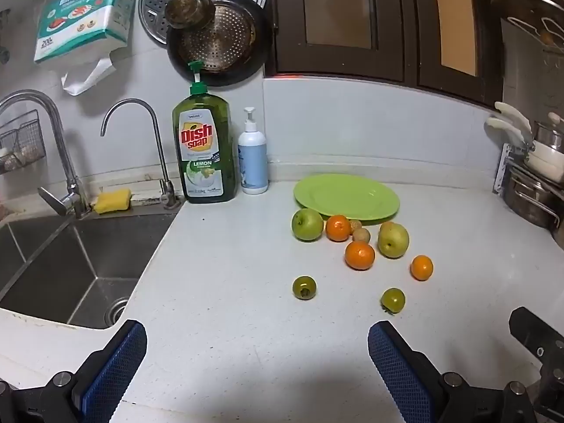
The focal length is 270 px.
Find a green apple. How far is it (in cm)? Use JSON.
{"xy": [307, 222], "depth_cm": 39.5}
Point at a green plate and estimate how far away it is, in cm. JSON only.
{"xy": [361, 199], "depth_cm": 52.7}
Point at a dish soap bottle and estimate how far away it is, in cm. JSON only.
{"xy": [200, 117], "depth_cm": 45.0}
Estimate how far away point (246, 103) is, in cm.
54.6
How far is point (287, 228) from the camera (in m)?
0.454
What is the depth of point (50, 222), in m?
0.634
